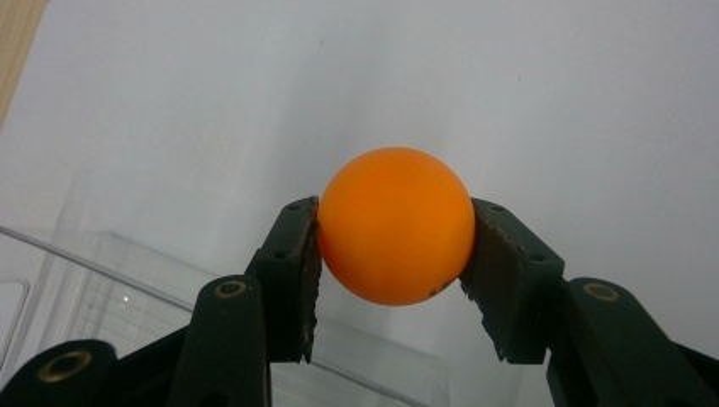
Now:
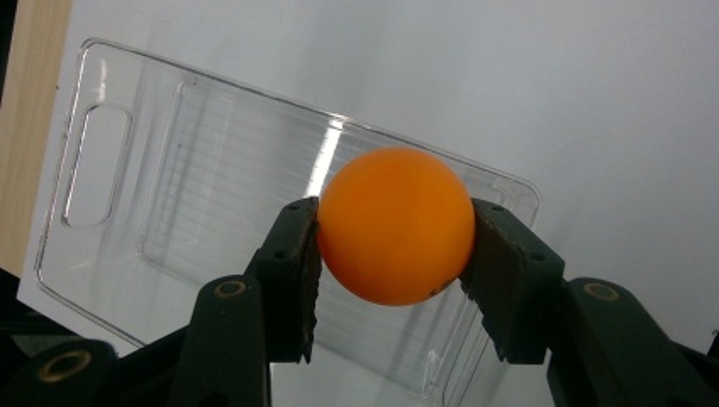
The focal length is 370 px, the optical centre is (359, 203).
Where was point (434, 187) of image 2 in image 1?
moved
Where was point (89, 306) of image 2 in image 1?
out of view
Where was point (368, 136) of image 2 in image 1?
hidden
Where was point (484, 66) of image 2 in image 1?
hidden
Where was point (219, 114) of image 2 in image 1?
[138, 271]
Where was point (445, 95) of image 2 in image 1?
hidden
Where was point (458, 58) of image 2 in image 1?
hidden
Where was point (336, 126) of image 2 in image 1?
hidden
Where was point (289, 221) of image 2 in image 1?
on the gripper
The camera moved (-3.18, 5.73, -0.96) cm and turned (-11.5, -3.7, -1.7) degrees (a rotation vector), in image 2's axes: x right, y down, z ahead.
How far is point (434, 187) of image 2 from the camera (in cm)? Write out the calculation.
Match in image 1: it moved, so can't triangulate
Estimated depth ~ 8.0 cm
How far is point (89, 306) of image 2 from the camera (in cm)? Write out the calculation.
Match in image 1: out of view, so can't triangulate
Estimated depth ~ 33.3 cm
